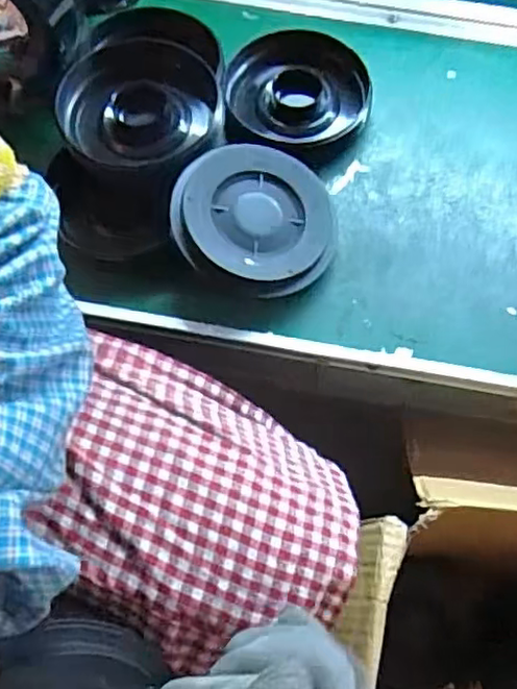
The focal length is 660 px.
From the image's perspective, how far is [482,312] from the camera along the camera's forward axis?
1.611 ft

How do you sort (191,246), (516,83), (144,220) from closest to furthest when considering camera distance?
(191,246), (144,220), (516,83)

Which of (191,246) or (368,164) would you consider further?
(368,164)

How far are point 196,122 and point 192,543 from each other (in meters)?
0.36

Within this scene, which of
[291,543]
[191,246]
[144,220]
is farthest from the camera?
[144,220]

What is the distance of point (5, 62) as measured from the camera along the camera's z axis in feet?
1.82

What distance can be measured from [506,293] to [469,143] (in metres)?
0.15

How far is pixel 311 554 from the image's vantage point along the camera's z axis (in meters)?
0.35

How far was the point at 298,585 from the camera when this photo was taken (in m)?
0.35

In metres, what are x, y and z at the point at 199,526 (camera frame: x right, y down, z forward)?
(-0.029, 0.094, 0.346)

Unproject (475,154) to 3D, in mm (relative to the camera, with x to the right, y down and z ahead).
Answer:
(189, -163, 560)

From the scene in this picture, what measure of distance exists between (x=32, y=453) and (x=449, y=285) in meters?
0.35

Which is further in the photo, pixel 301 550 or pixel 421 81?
pixel 421 81

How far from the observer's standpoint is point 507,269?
1.658 ft

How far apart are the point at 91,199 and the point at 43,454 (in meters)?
0.32

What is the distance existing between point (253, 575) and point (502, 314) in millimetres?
280

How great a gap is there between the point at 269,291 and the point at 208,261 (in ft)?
0.16

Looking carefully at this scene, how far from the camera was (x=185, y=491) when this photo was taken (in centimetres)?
35.3

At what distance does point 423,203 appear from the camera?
0.54 m

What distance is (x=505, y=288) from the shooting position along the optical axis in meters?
0.50

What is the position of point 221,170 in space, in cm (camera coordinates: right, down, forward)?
(-2.5, -12.8, 49.9)

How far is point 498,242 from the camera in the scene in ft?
1.69
